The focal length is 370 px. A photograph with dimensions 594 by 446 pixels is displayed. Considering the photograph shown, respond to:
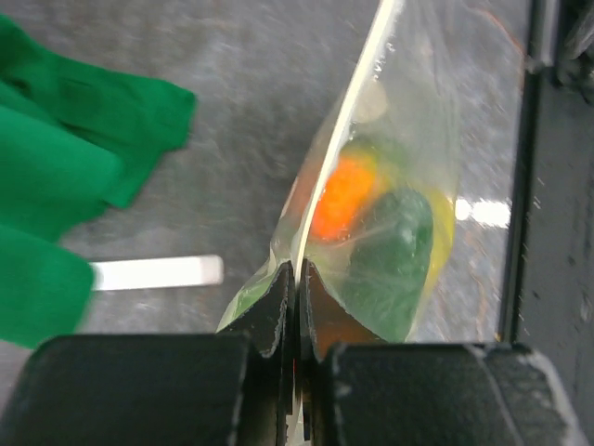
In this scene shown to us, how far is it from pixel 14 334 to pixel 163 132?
0.30 m

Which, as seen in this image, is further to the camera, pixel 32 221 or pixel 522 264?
pixel 522 264

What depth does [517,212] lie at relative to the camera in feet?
1.26

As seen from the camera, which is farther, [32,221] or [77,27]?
[77,27]

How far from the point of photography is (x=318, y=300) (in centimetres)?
10.1

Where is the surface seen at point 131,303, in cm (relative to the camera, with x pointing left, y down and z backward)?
(18.4, 8.5, -38.9)

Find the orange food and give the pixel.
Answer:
(342, 197)

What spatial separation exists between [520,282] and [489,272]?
3.3cm

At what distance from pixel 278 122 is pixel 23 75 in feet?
0.84

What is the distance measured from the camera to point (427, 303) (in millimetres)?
374

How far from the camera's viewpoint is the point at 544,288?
37.1 cm

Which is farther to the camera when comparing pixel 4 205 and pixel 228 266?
pixel 228 266

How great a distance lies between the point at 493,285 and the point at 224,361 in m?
0.40

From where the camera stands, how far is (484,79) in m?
0.40

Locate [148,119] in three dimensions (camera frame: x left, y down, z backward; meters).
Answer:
(0.164, -0.112, -0.386)

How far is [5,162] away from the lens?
137 mm

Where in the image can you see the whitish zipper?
(333, 146)

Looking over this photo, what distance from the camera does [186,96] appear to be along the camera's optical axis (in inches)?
15.64

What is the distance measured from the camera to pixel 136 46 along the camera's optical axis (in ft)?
1.37
